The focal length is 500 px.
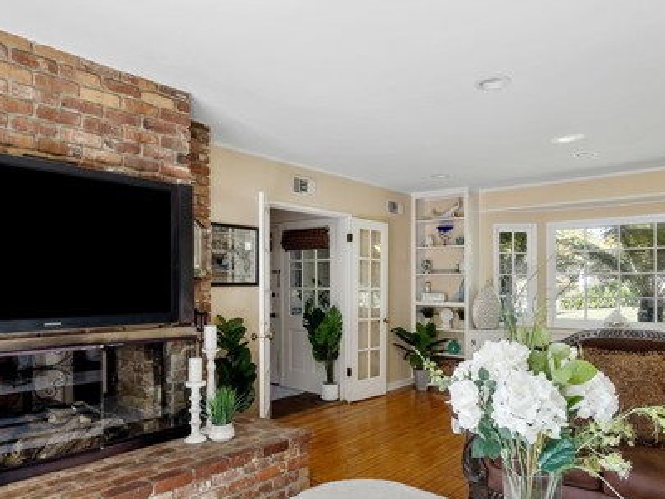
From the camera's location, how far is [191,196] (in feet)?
9.64

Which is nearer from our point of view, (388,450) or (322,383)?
(388,450)

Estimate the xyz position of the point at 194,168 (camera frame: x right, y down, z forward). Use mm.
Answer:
(-932, -543, 3497)

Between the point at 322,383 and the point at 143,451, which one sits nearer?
the point at 143,451

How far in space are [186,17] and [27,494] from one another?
2.13 meters

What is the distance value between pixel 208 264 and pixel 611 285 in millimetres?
4316

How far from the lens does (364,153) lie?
4.42 meters

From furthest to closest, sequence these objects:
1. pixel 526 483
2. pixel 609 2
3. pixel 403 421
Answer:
pixel 403 421 > pixel 609 2 > pixel 526 483

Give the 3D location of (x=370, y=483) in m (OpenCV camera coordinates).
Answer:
(0.25, 1.49, 3.04)

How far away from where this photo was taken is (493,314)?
219 inches

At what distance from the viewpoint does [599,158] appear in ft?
14.5

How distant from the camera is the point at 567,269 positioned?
219 inches

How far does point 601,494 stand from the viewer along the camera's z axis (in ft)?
7.61

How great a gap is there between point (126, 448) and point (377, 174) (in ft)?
11.8

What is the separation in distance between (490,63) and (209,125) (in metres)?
2.00

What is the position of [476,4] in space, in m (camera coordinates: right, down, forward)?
(0.59, -0.99, 2.07)

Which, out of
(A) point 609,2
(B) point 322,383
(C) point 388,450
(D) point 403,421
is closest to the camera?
(A) point 609,2

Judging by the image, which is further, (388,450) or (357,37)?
(388,450)

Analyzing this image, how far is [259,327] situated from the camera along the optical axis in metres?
4.03

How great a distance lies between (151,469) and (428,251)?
4.54 meters

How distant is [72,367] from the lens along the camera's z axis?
2.46 m

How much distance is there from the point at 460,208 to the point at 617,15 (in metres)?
3.88

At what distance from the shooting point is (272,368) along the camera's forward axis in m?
6.22
